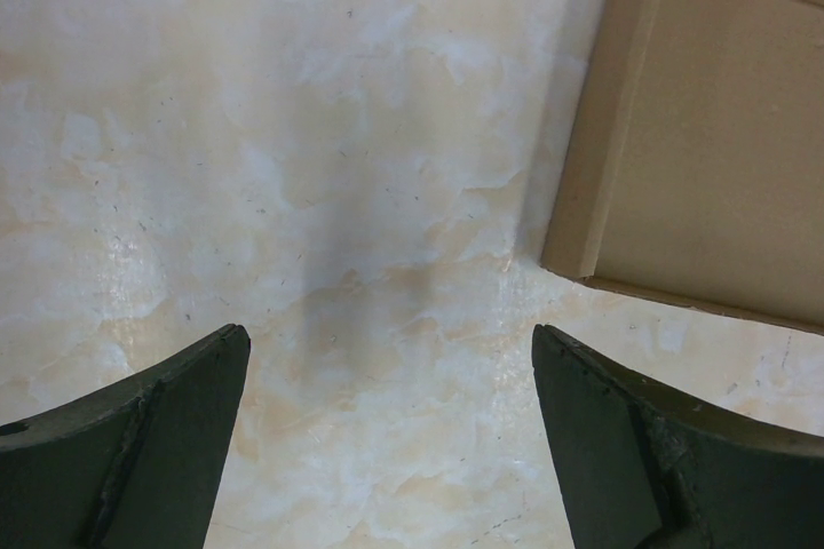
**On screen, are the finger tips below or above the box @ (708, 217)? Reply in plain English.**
In the image, the finger tips are below the box @ (708, 217).

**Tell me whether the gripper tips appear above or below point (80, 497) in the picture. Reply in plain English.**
In the picture, the gripper tips are above point (80, 497).

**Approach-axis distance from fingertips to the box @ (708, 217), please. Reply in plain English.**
Estimated 2.9 inches.

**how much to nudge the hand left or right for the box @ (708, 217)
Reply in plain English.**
Around 5.4 inches right.

